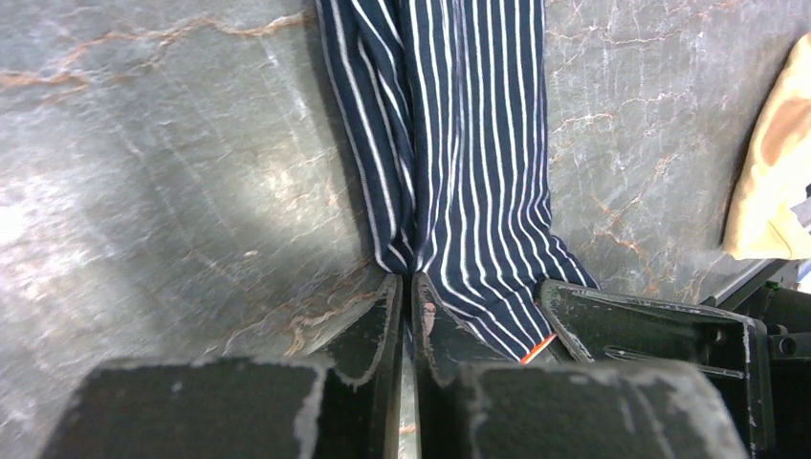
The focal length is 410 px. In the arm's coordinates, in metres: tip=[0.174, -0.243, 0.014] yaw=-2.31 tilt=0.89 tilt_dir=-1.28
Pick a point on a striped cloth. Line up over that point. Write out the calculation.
Striped cloth: pixel (434, 62)
Going straight down, the gripper lands at: (398, 278)
Error right in the image ≈ 0.008 m
Error up in the image ≈ 0.076 m
Image right, in the arm's axes = (cos(yaw), sin(yaw)) = (cos(-2.31), sin(-2.31)) = (-0.674, -0.739)
Image up, in the arm's axes = (-sin(yaw), cos(yaw)) = (0.739, -0.674)
Move = error right × image right + error up × image up = 0.008 × (-0.674, -0.739) + 0.076 × (0.739, -0.674) = (0.051, -0.057) m
New position = tip + move = (0.174, -0.243) + (0.051, -0.057) = (0.225, -0.300) m
Length of the move = √(0.051² + (-0.057)²) = 0.076 m
Lined up to begin with (within 0.02 m)? 0.076 ≥ 0.02, so no
